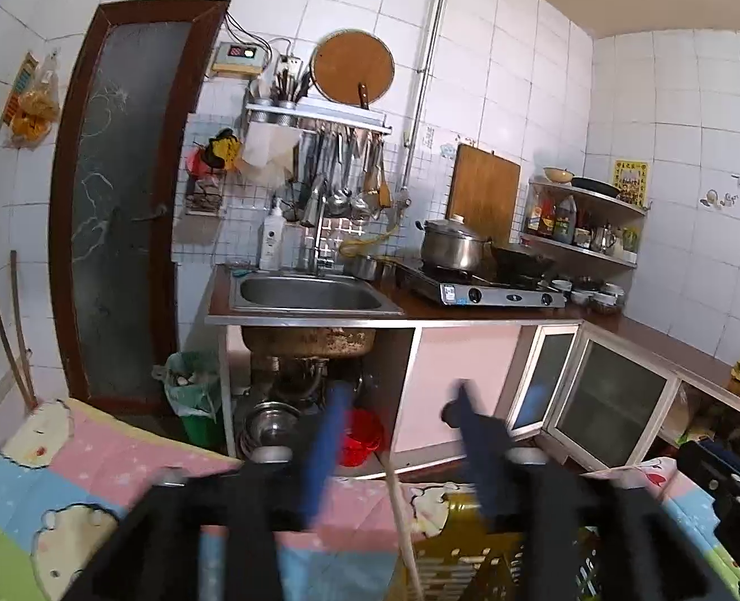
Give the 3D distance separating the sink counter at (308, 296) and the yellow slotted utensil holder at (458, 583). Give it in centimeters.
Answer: 97.7 cm.
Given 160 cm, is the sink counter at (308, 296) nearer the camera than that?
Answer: Yep.
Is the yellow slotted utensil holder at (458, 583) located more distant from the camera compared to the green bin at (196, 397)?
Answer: Nope.
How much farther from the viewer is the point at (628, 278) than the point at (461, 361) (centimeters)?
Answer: 37.7 cm.
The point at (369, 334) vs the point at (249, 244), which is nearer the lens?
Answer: The point at (369, 334).
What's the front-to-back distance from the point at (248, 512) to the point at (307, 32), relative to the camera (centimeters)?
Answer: 105.6 cm.
